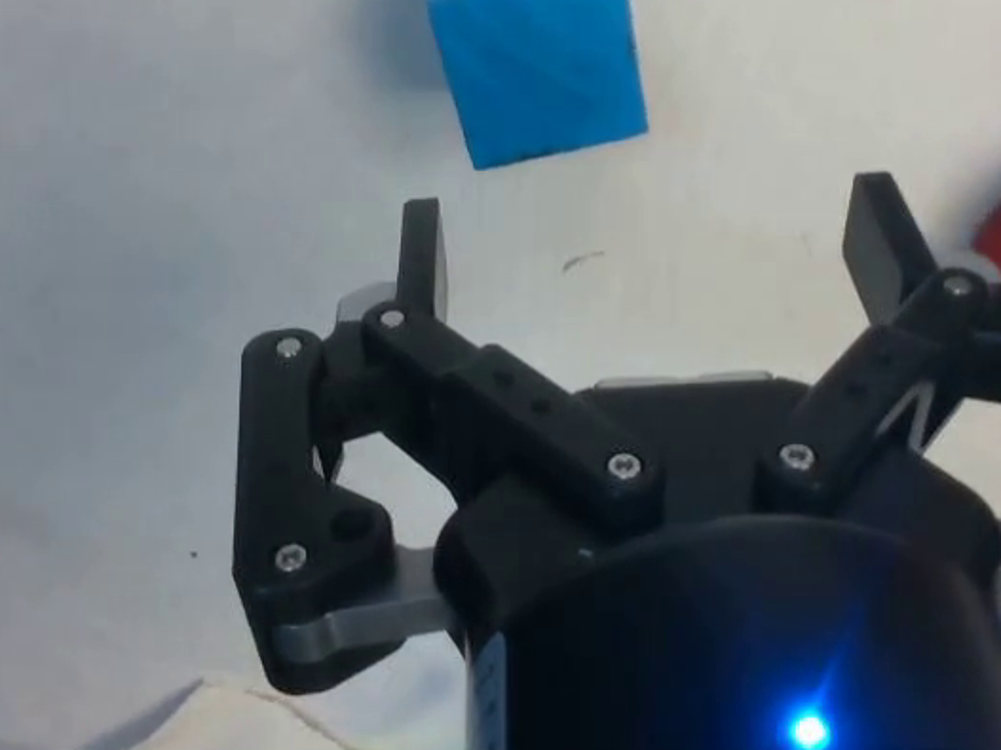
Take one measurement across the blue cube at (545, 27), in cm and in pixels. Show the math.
Real size ~ 4.8 cm
Opposite edges: (441, 52), (628, 9)
Size in pixels = sqrt((628 - 441)**2 + (52 - 9)**2) = 192 px
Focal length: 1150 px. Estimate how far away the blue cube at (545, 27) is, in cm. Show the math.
Depth = focal length * real size / size in pixels = 1150 * 4.8 / 192 = 28.8 cm
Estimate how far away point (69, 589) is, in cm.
50.2
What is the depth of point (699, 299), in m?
0.41
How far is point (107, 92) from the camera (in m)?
0.35
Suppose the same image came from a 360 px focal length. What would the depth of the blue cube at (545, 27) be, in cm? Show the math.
Depth = focal length * real size / size in pixels = 360 * 4.8 / 192 = 9.0 cm
